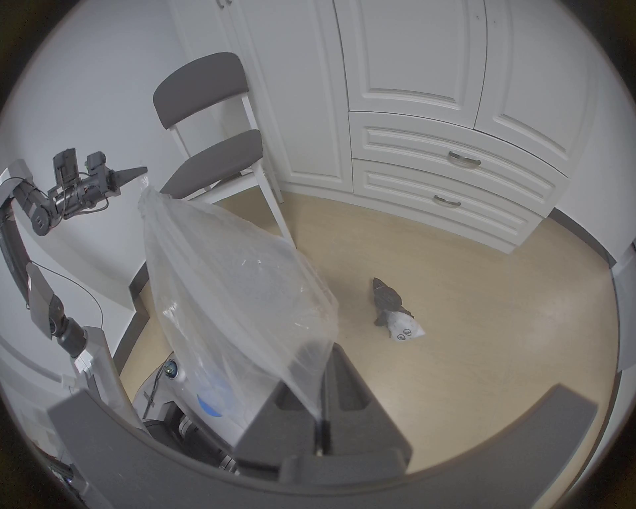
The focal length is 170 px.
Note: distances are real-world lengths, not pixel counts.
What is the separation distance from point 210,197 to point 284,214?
0.482 meters

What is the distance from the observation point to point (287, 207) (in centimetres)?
93.0

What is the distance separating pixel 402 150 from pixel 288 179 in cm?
61.5

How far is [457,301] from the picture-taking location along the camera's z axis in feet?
1.637

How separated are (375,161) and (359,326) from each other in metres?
0.599

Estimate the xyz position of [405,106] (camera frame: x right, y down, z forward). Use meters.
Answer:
(0.261, -0.444, 0.380)

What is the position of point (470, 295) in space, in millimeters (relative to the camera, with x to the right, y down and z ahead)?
(565, 149, 497)

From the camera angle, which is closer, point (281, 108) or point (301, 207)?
point (281, 108)

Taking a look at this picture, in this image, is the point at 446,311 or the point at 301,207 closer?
the point at 446,311

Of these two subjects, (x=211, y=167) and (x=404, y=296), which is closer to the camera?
(x=211, y=167)

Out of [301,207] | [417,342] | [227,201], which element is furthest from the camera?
[227,201]

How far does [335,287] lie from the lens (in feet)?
2.047

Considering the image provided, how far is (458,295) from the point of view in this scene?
511 mm

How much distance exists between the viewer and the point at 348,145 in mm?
589

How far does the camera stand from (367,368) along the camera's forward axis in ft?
1.481

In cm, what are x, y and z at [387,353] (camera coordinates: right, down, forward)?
(21.3, 30.3, 46.6)

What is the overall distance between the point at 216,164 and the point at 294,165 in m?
0.473

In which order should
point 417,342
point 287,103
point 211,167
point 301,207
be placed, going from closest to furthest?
point 211,167 → point 417,342 → point 287,103 → point 301,207

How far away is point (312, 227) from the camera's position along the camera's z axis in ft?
2.668

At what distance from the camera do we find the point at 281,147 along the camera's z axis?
0.737m

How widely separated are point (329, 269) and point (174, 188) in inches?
23.49

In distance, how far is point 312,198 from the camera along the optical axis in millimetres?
932

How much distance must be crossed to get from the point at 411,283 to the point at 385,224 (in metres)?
0.301
